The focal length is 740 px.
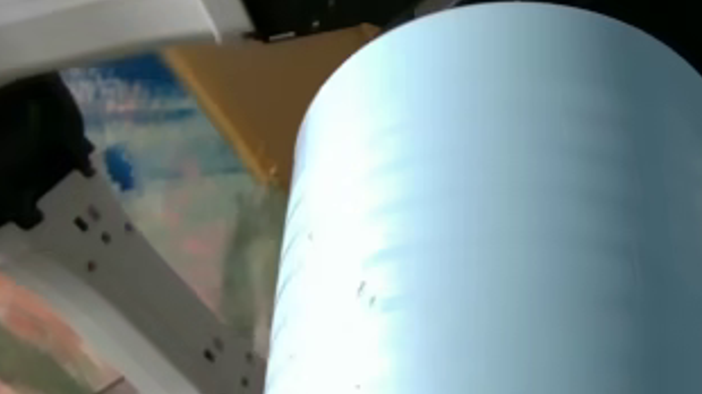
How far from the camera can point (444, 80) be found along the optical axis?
3.57 inches

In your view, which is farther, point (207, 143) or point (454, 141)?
point (207, 143)

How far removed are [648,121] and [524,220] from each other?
0.076 ft

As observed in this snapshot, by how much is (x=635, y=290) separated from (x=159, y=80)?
97.7 centimetres

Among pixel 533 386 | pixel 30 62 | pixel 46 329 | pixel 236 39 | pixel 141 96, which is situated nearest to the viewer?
pixel 533 386

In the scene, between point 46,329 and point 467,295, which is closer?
point 467,295

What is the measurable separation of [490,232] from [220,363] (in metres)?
0.42

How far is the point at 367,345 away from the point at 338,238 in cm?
1.5

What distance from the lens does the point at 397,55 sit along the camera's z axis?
0.316 ft

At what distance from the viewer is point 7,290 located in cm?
113.7

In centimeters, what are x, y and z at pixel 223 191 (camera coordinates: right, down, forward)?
(-16.9, -0.6, 106.1)

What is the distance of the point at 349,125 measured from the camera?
97 millimetres

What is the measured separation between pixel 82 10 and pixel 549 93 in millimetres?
253

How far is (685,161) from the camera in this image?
0.285ft

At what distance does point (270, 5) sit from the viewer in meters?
0.26

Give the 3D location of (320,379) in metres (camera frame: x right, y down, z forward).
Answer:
(-0.003, 0.020, 0.081)

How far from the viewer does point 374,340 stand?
0.08 meters

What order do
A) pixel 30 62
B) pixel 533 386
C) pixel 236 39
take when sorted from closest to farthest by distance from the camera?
pixel 533 386, pixel 236 39, pixel 30 62

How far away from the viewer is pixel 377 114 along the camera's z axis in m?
0.09

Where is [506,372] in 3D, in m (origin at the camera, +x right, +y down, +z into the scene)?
(0.016, 0.018, 0.071)

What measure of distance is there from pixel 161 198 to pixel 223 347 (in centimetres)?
61.0

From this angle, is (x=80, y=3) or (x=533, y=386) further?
(x=80, y=3)

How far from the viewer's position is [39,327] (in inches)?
45.71
